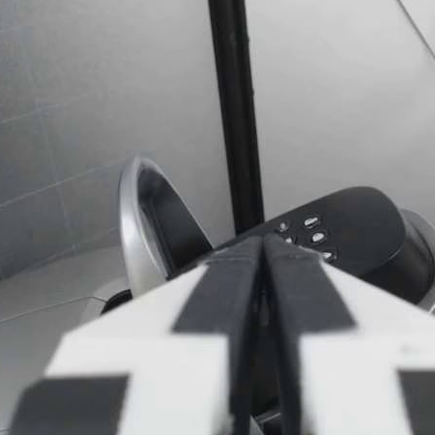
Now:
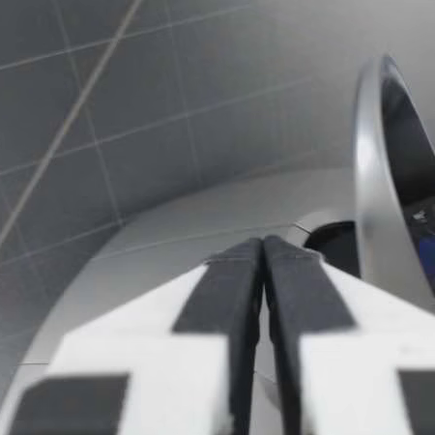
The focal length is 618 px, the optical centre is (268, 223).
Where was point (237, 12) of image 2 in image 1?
[17, 121]
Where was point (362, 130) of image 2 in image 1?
[124, 211]
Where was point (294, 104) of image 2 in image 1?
[80, 195]
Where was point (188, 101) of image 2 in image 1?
out of view
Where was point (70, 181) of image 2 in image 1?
out of view
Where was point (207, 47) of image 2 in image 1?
out of view
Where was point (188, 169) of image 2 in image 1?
out of view
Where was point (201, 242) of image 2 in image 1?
[6, 324]
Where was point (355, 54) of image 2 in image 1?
[128, 147]
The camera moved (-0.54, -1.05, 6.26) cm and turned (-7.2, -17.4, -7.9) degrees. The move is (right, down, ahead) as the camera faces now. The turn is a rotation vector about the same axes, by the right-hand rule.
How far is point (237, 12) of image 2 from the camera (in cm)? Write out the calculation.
In image 1: (17, 121)
Lens distortion: small
Corrected for the turn = (17, 121) rotated by (7.2, 17.4, 7.9) degrees = (233, 29)
Parallax in y = 29 - 12 = 17 px
Pixels from centre = 29 - 223 = -194 px
Depth = (focal length * move down - pixels from centre * move ahead) / parallax = (618 * (-1.05) - (-194) * 6.26) / 17 = (-648.9 - (-1214.44)) / 17 = 565.54 / 17 = 33.3 cm
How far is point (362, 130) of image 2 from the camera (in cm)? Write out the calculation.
In image 1: (124, 211)
Lens distortion: small
Corrected for the turn = (124, 211) rotated by (7.2, 17.4, 7.9) degrees = (322, 127)
Parallax in x = 322 - 362 = -40 px
Pixels from centre = 322 - 268 = 54 px
Depth = (focal length * move right - pixels from centre * move ahead) / parallax = (618 * (-0.54) - 54 * 6.26) / (-40) = (-333.72 - 338.04) / (-40) = -671.76 / (-40) = 16.8 cm
